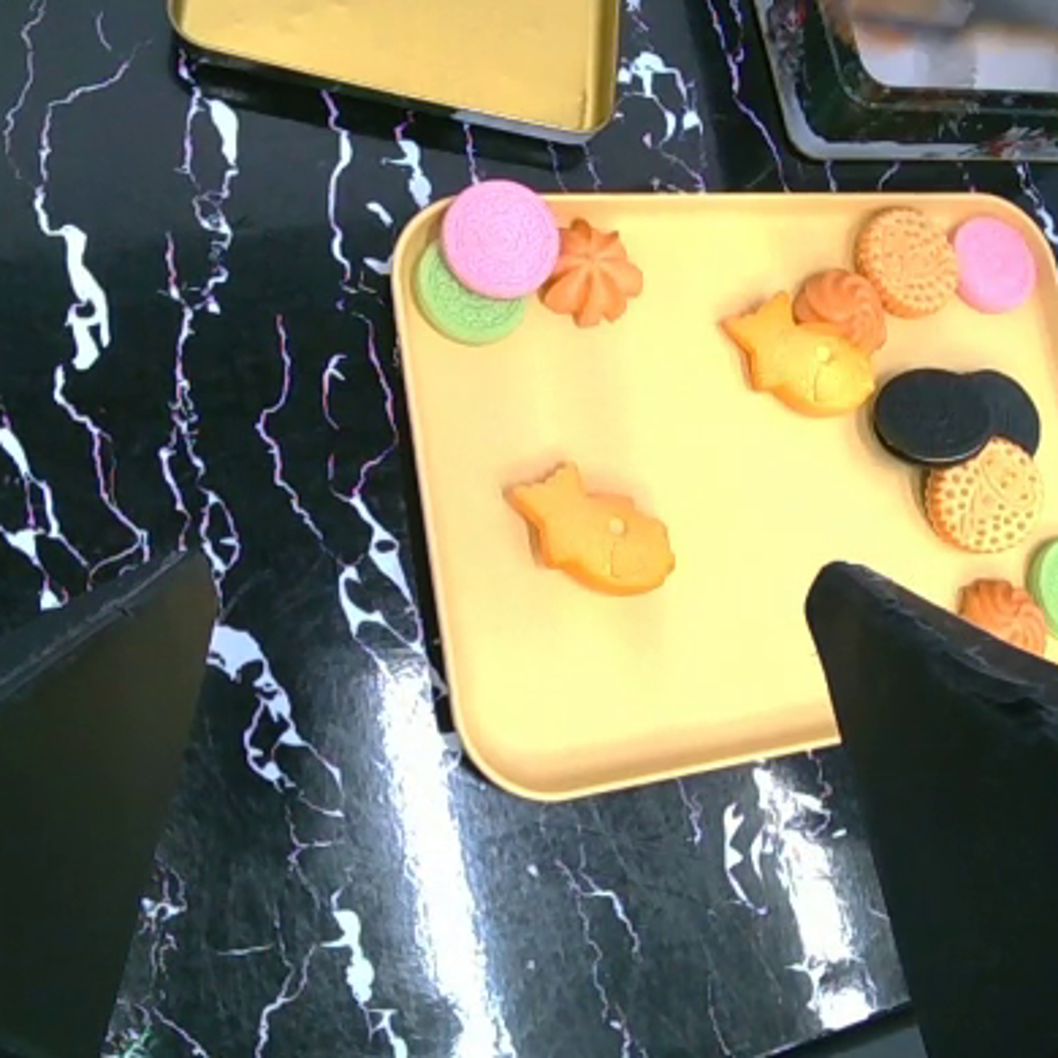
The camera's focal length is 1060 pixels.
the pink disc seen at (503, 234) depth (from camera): 390mm
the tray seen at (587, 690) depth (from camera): 376mm
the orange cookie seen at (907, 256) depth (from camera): 454mm
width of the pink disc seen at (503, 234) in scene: 43mm
